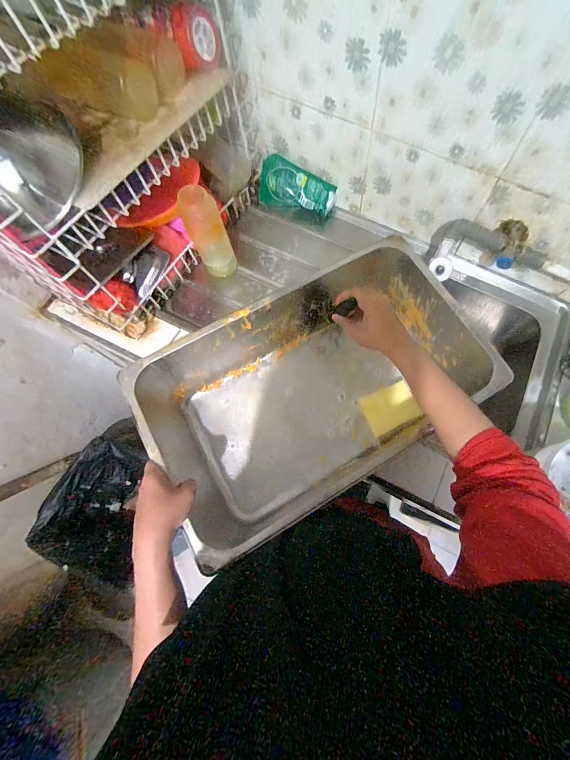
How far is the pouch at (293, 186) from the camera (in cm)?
75.8
